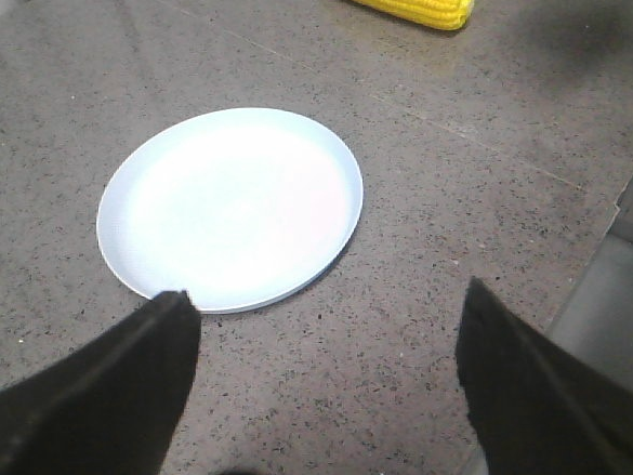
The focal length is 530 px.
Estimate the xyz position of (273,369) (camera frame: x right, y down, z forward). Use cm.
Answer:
(-2.5, 7.6, 31.3)

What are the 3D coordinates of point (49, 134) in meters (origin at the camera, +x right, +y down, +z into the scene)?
(-0.229, -0.089, 0.461)

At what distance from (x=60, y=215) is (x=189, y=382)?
1.097ft

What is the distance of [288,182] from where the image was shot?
15.59 inches

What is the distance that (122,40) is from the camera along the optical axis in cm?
54.3

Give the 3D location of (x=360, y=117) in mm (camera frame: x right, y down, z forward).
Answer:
(37, -101, 440)

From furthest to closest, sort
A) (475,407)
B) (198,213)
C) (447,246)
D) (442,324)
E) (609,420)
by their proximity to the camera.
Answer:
(198,213) → (447,246) → (442,324) → (475,407) → (609,420)

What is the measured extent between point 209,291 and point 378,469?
0.476 ft

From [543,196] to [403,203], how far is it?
98mm

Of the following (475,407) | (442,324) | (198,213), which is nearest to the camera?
(475,407)

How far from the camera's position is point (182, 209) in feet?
1.273

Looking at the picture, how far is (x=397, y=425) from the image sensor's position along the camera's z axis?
0.288m

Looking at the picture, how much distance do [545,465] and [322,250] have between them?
274mm

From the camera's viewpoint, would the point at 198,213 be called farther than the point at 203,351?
Yes

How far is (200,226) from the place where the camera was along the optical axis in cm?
37.7

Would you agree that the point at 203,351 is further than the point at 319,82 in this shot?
No

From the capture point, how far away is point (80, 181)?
42.2 cm

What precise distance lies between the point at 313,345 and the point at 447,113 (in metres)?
0.230

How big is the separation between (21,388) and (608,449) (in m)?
0.078

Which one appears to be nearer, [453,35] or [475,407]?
[475,407]

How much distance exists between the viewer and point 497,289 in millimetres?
330

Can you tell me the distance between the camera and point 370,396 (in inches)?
11.75

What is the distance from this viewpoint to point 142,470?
0.313ft
